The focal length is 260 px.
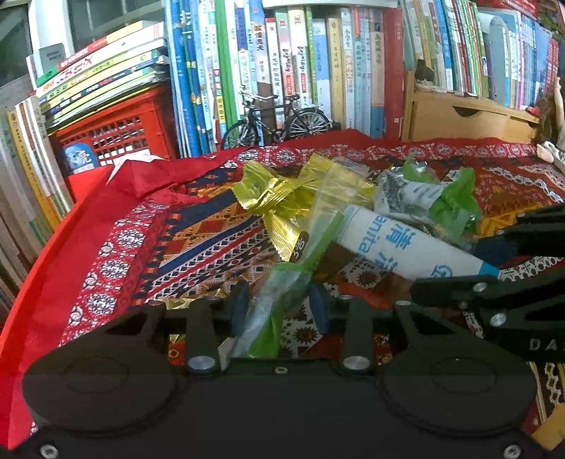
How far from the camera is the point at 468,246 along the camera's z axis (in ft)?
0.467

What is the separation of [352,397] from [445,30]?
54.7cm

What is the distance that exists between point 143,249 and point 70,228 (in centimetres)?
10.5

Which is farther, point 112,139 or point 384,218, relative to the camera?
point 112,139

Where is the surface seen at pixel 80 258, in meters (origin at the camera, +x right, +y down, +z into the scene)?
(-0.200, 0.036, 0.206)

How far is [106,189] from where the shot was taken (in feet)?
0.931

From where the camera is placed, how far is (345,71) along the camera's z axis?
1.180ft

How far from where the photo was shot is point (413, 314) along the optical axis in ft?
0.270

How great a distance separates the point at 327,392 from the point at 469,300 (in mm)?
101

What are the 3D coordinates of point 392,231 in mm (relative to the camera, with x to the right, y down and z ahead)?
(71, 6, 157)

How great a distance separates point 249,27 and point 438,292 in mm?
376

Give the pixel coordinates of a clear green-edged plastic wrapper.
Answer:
(283, 299)

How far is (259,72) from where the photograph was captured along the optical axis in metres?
0.341

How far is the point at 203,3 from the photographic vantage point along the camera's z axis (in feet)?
0.812

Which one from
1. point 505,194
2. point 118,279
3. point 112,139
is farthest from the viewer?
point 112,139

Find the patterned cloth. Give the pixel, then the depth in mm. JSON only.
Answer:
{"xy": [197, 247], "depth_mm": 241}

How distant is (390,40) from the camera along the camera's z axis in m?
0.304

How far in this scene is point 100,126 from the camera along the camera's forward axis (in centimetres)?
30.9

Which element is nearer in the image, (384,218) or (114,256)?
(384,218)
